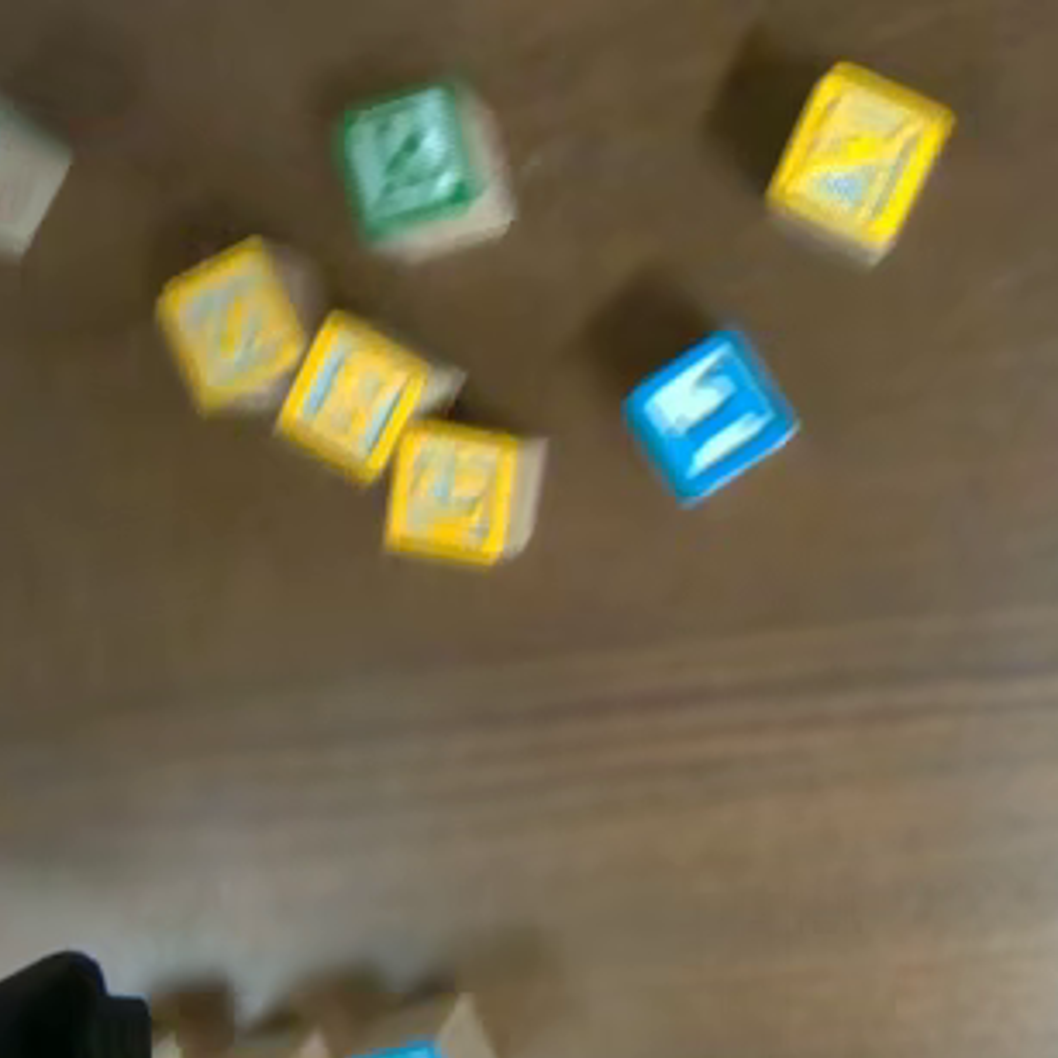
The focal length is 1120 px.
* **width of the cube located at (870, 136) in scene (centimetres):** 3.1
